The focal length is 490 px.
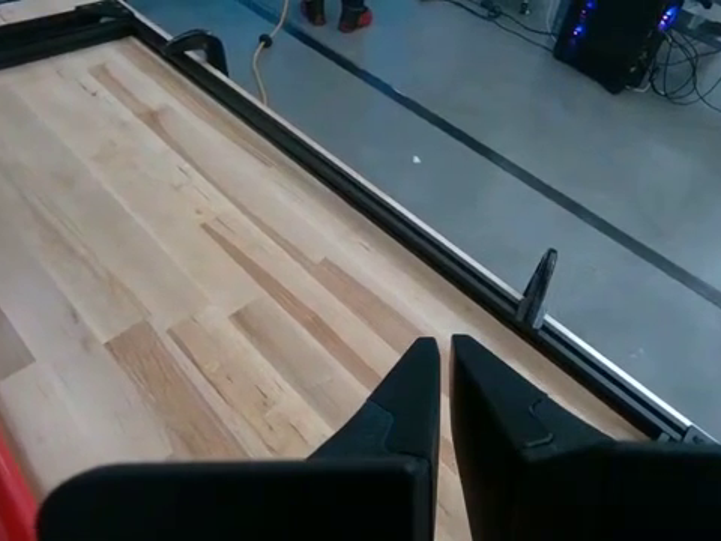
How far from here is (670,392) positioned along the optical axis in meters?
1.372

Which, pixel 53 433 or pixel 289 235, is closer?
pixel 53 433

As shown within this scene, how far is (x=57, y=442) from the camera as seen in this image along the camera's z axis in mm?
364

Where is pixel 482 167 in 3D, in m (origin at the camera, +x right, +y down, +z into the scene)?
(0.515, -0.430, 2.018)

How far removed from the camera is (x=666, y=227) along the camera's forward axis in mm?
1847

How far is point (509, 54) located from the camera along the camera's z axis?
269.6 centimetres

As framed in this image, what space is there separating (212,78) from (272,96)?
1675mm

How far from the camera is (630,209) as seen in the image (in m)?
1.907

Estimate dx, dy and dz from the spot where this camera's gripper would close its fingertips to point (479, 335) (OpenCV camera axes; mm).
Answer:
(93, 41, 336)

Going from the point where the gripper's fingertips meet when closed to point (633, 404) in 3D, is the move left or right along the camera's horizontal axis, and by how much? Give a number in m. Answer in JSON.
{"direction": "right", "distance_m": 0.211}

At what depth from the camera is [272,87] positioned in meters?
2.308

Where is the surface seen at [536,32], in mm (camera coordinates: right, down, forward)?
(1068, -1438, 2880)

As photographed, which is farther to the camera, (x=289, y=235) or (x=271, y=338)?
(x=289, y=235)

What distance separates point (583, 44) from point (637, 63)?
12.29 inches

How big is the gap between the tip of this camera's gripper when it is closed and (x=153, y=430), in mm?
331

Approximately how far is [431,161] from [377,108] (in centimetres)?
42.6

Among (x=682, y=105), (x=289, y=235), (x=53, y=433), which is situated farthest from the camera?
(x=682, y=105)

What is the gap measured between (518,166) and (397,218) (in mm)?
1697

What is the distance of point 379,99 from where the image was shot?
2303 mm

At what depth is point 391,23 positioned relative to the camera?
2829 millimetres

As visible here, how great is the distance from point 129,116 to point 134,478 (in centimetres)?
67.7

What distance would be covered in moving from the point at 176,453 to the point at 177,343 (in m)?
0.094

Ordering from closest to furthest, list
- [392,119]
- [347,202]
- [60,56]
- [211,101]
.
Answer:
1. [347,202]
2. [211,101]
3. [60,56]
4. [392,119]

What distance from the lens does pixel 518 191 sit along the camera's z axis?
1.931 m

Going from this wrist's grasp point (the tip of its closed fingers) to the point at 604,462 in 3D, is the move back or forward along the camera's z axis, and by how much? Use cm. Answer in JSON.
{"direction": "back", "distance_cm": 6.9}

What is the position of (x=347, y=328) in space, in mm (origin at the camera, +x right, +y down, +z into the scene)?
(-10, 52, 441)

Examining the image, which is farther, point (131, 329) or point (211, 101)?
point (211, 101)
